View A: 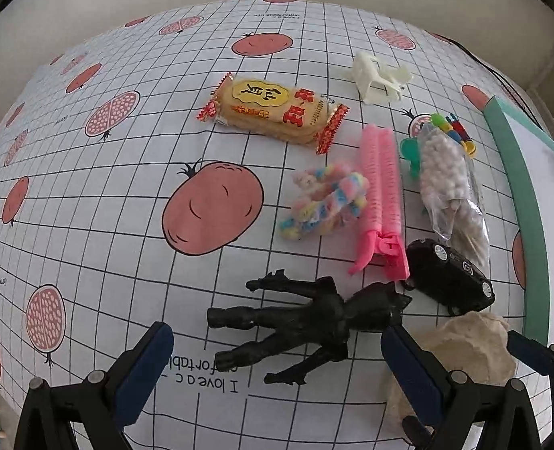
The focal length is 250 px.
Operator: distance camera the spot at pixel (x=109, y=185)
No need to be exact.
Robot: ~168 mm.
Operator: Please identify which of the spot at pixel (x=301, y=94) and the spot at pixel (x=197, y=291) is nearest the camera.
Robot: The spot at pixel (x=197, y=291).
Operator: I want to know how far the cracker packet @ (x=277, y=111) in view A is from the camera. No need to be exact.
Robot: ~156 mm.
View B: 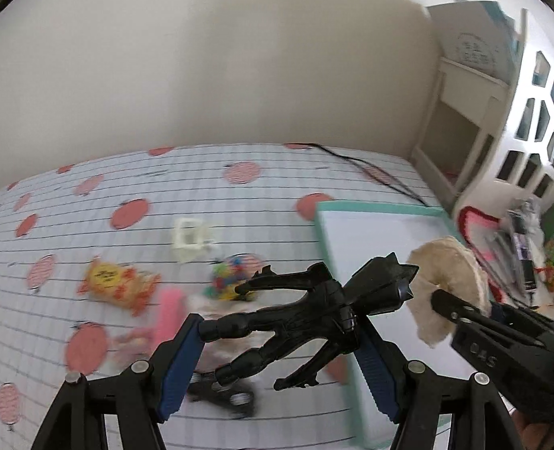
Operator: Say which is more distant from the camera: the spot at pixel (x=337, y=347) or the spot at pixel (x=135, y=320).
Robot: The spot at pixel (x=135, y=320).
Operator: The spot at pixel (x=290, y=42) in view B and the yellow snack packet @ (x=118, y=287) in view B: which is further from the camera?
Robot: The spot at pixel (x=290, y=42) in view B.
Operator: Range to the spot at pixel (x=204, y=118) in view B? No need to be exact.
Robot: ~528 mm.
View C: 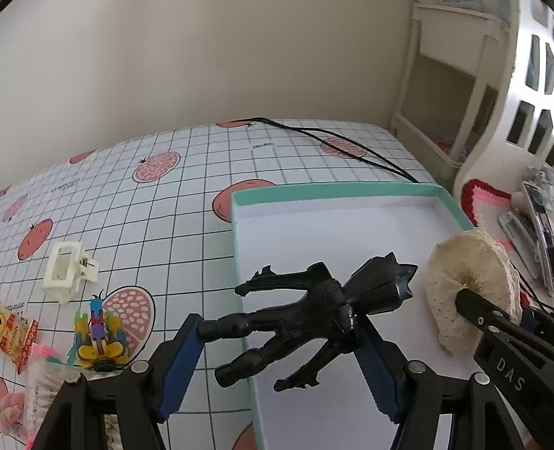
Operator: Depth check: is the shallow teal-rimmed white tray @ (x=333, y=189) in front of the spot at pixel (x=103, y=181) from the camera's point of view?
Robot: Yes.
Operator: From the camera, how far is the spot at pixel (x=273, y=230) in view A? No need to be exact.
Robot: ~151 mm.
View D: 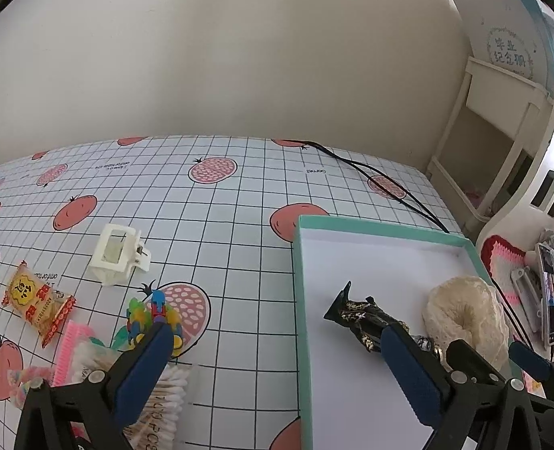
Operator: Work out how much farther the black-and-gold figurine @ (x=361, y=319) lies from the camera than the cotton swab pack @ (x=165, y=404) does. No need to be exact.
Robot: ~50 mm.
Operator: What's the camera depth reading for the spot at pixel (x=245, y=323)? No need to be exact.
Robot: ~176 mm.
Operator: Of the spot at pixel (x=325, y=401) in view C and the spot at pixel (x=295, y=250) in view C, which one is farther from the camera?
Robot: The spot at pixel (x=295, y=250) in view C.
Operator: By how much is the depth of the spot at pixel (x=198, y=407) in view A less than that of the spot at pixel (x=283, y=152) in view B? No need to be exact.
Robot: 367 mm.
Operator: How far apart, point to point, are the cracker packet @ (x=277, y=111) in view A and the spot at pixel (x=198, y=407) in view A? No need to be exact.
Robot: ~197 mm.
